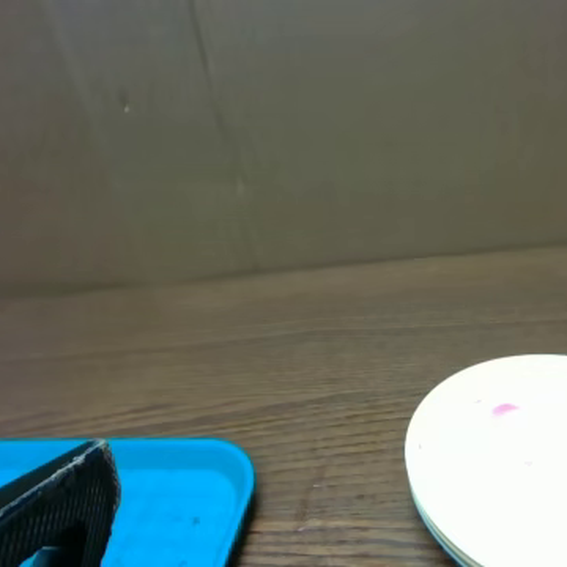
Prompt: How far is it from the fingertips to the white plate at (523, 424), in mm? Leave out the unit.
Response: 269

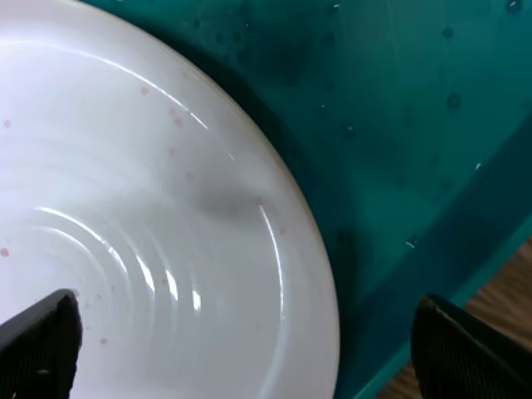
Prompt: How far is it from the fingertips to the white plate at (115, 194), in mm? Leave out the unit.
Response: 52

